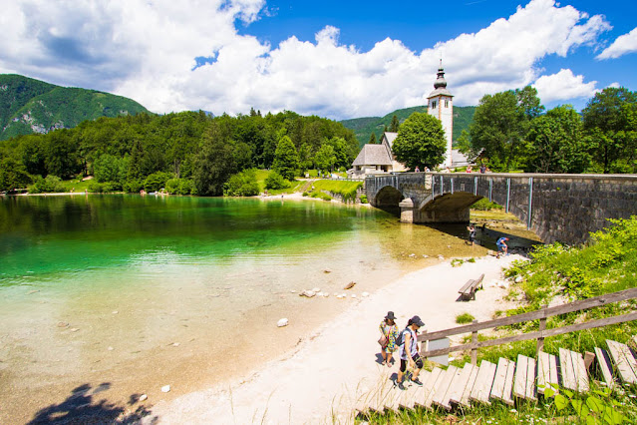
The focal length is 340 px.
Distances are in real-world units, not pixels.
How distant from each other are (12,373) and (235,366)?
22.8ft

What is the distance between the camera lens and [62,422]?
8344 millimetres

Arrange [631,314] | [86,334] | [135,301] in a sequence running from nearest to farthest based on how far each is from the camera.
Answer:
[631,314]
[86,334]
[135,301]

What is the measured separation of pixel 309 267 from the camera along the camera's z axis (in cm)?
2161

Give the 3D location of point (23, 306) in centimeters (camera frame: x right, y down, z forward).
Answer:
(-1376, 439, 1563)

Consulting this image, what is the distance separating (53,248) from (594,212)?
38082 mm

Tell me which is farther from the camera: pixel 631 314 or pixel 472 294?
pixel 472 294

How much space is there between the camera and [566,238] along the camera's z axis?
728 inches

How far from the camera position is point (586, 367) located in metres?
6.12

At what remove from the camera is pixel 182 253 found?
2630cm

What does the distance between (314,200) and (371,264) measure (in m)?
54.5

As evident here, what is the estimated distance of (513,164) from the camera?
59.4 metres

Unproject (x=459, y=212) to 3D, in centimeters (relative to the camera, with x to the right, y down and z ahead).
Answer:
(1687, 6, 4025)

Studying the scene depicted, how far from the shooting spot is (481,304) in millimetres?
13781

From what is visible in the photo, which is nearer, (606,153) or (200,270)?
(200,270)

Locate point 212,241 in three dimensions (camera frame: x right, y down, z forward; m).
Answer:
(-9.82, 2.73, 31.16)

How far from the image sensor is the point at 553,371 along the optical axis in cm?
626

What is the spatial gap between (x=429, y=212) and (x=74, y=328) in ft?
118

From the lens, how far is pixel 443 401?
21.3 ft

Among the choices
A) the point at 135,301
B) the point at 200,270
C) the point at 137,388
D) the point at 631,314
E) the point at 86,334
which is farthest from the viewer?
the point at 200,270

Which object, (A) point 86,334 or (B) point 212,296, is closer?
(A) point 86,334

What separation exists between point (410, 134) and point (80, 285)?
6323 centimetres

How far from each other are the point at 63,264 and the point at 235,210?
36464 millimetres
